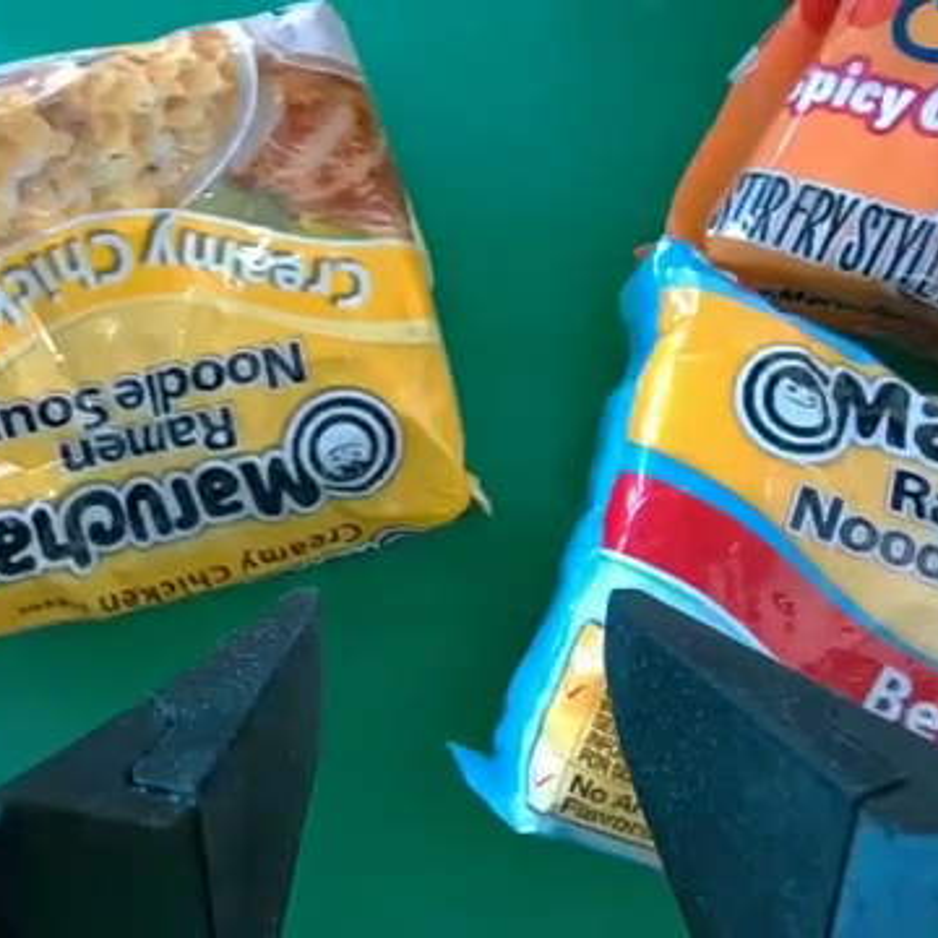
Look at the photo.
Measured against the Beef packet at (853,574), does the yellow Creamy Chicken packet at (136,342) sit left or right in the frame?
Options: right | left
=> left
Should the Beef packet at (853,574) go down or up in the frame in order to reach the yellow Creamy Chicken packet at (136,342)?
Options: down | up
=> up
